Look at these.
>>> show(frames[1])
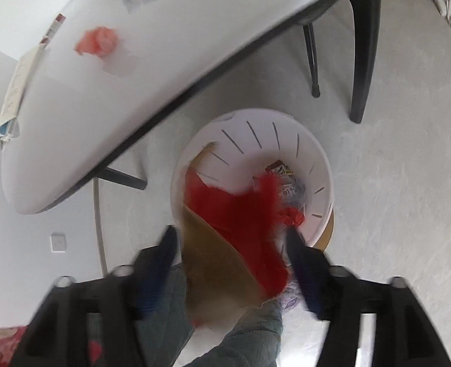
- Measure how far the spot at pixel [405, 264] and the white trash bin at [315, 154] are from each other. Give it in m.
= 0.715
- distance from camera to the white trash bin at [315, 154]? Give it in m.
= 0.298
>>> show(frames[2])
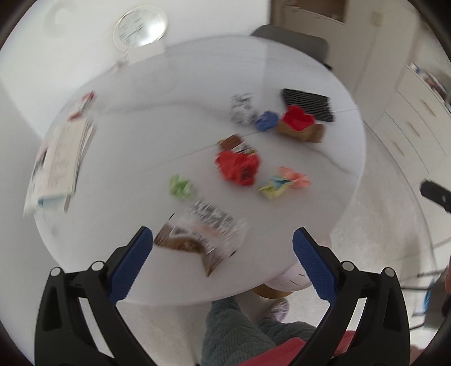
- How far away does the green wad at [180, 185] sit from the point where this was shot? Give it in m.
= 0.258
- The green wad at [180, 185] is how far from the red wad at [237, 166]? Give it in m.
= 0.088
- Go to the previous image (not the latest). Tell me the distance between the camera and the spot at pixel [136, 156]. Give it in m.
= 1.110
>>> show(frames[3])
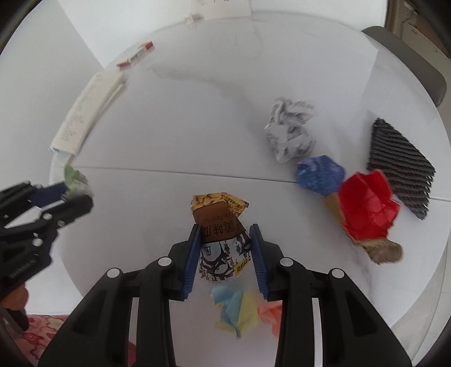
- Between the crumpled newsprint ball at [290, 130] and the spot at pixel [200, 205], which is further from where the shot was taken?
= crumpled newsprint ball at [290, 130]
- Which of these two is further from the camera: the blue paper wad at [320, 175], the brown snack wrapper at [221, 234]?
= blue paper wad
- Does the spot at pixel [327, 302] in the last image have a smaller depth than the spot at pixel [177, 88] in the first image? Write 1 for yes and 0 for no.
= 1
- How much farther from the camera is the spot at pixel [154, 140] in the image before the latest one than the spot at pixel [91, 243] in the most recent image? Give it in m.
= 0.143
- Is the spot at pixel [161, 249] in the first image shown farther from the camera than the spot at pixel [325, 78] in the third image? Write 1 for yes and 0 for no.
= 0
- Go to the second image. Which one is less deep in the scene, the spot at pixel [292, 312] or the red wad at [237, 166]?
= red wad at [237, 166]
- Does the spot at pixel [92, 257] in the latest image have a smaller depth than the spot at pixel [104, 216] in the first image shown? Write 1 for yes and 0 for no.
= 1
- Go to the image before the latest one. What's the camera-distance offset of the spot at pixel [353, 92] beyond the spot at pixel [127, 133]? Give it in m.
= 0.955
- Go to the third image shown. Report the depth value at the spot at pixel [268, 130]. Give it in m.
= 0.156
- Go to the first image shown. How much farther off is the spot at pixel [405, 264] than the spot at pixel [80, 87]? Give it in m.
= 0.418
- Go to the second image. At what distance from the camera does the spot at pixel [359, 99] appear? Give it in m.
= 1.273
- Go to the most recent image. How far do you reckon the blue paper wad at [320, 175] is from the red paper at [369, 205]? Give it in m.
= 0.074
